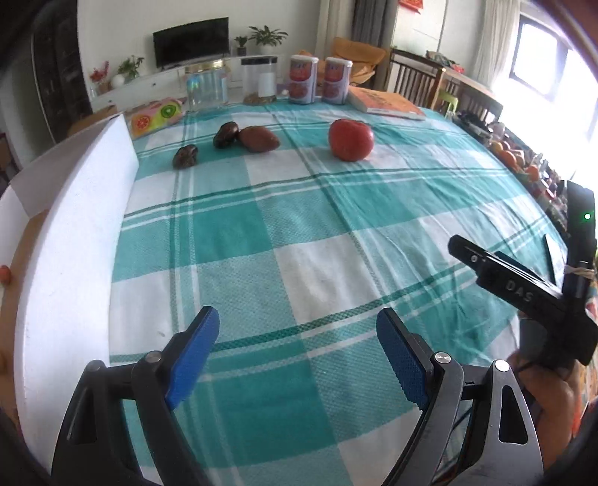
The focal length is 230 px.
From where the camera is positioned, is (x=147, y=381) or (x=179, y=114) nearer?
(x=147, y=381)

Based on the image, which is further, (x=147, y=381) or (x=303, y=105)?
(x=303, y=105)

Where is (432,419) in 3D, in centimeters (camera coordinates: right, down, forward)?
(3.8, 4.8, 4.2)

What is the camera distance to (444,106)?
1575mm

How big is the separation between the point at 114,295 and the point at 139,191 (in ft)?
0.52

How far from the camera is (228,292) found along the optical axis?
0.19 m

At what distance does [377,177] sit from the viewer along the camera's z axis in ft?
0.99

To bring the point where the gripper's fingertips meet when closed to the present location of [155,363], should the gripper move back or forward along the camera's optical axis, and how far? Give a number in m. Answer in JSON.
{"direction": "back", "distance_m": 0.066}

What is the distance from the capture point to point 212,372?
147 millimetres

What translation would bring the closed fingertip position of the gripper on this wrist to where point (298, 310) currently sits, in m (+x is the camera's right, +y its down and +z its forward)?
(0.002, 0.016, 0.051)

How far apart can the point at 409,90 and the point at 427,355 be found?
8.238 feet

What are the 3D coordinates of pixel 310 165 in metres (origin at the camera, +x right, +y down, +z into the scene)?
(0.020, -0.112, 0.302)

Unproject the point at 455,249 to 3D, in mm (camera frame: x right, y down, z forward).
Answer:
(135, 2, 162)

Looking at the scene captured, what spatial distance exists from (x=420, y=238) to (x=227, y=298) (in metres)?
0.21

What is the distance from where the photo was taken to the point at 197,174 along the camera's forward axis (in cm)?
28.4

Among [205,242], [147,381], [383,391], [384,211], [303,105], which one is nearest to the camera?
[147,381]

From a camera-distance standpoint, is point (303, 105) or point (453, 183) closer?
point (453, 183)

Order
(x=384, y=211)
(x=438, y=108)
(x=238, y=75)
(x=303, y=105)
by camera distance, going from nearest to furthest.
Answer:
(x=384, y=211)
(x=303, y=105)
(x=438, y=108)
(x=238, y=75)

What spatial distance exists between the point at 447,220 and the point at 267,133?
0.912 feet

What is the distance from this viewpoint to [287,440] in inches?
4.69

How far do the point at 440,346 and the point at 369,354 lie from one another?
2.75 inches

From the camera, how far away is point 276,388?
0.470 ft

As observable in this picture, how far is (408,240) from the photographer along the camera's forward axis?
23.4cm

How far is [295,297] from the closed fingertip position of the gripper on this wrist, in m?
0.06

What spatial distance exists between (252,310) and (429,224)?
0.23 meters

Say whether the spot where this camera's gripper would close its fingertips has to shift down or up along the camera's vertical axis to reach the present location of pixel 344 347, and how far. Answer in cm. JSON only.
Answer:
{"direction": "down", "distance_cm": 4.2}

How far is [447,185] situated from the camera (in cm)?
31.4
